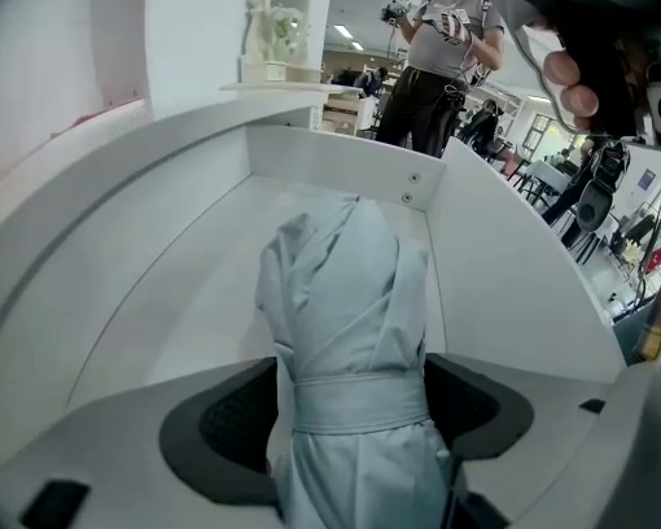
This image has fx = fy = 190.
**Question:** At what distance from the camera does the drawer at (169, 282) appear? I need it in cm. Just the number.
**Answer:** 16.2

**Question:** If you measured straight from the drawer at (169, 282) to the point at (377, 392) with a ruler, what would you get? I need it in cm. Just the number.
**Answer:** 19.9

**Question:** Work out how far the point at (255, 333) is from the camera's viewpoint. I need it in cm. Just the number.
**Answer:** 14.2

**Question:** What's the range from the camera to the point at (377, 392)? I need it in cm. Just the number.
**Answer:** 7.9

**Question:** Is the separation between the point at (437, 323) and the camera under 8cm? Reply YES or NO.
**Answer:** NO.

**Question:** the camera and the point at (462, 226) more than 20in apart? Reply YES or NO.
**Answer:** NO.

